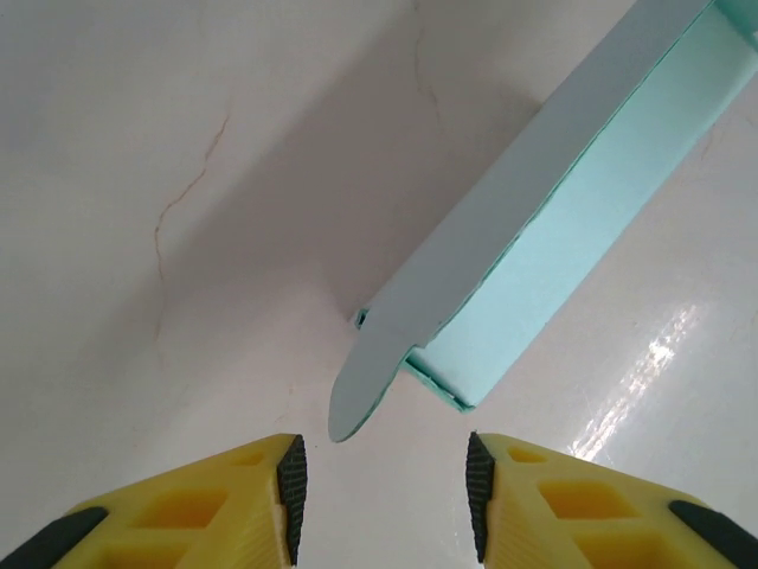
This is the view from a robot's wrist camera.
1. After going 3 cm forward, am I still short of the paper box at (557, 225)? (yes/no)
Yes
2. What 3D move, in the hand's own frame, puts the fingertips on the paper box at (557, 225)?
4.8 cm to the right, then 3.0 cm up, then 5.7 cm forward
